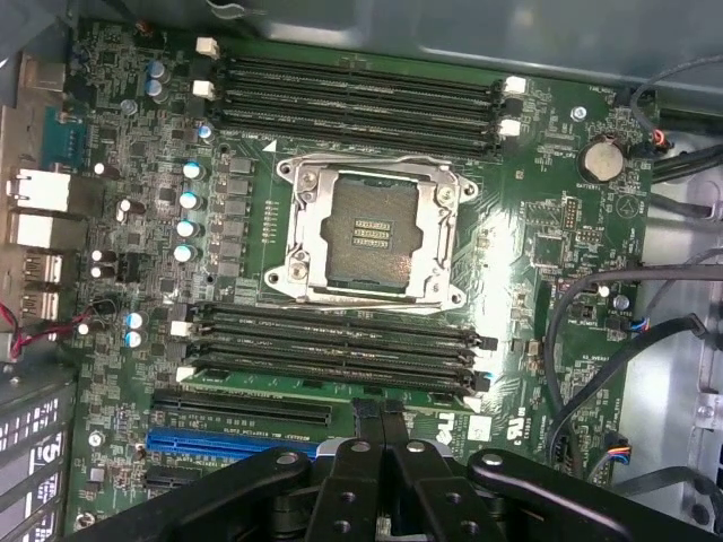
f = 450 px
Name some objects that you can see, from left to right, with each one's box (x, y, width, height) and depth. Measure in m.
1. green motherboard: [44, 21, 607, 511]; 0.225 m
2. cylindrical capacitor: [90, 250, 27, 13]; 0.213 m
3. cylindrical capacitor: [90, 265, 25, 14]; 0.214 m
4. cylindrical capacitor: [94, 163, 27, 18]; 0.215 m
5. cylindrical capacitor: [119, 199, 27, 16]; 0.213 m
6. cylindrical capacitor: [124, 331, 18, 18]; 0.219 m
7. black RAM slot: [143, 465, 59, 25]; 0.227 m
8. blue PCIe slot: [146, 427, 171, 33]; 0.221 m
9. cylindrical capacitor: [146, 79, 22, 25]; 0.216 m
10. cylindrical capacitor: [148, 60, 23, 24]; 0.216 m
11. black RAM slot: [151, 390, 181, 36]; 0.219 m
12. cylindrical capacitor: [174, 245, 25, 18]; 0.218 m
13. cylindrical capacitor: [176, 220, 25, 18]; 0.219 m
14. cylindrical capacitor: [178, 191, 25, 19]; 0.218 m
15. cylindrical capacitor: [182, 160, 24, 21]; 0.218 m
16. silver CPU socket: [264, 154, 215, 160]; 0.225 m
17. black cable: [543, 265, 180, 149]; 0.188 m
18. black cable: [546, 314, 159, 149]; 0.228 m
19. black cable: [610, 466, 113, 69]; 0.243 m
20. black cable: [650, 193, 63, 26]; 0.243 m

